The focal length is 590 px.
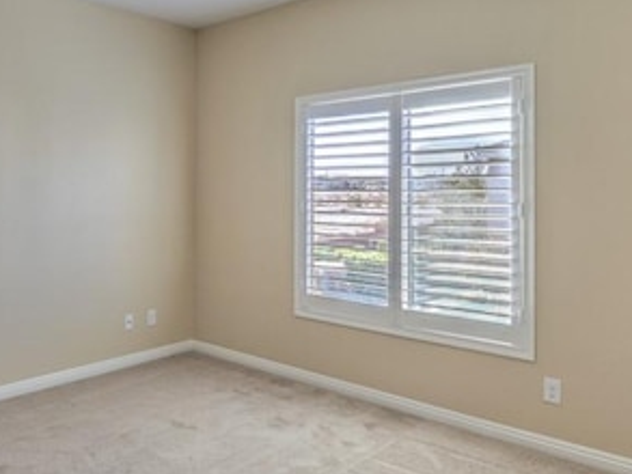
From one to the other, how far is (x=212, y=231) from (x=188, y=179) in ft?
1.68

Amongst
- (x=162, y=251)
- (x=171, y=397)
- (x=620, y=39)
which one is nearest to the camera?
(x=620, y=39)

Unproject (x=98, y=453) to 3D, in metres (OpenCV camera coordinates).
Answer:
(-1.18, 1.16, 2.99)

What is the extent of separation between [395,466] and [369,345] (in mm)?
1038

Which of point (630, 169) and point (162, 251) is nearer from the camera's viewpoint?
point (630, 169)

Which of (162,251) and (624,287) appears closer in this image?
(624,287)

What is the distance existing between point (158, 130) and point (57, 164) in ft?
3.36

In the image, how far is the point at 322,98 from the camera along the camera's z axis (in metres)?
4.27

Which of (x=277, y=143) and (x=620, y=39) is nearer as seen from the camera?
(x=620, y=39)

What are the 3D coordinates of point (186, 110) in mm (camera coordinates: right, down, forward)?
(-1166, -1113, 4970)

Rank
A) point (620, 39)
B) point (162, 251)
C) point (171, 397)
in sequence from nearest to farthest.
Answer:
point (620, 39), point (171, 397), point (162, 251)

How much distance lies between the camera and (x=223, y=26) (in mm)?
4840

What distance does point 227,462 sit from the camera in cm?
306

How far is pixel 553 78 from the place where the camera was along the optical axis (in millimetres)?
3433

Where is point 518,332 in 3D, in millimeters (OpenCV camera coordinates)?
(1056, 520, 3583)

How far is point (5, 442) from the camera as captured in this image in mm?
3000

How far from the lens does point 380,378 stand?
4088 millimetres

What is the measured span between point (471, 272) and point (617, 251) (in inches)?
28.1

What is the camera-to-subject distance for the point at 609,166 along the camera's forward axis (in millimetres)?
3323

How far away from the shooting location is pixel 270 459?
123 inches

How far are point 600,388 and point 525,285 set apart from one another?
60 centimetres

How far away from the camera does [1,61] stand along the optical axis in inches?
139

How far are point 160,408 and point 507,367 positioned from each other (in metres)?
2.08
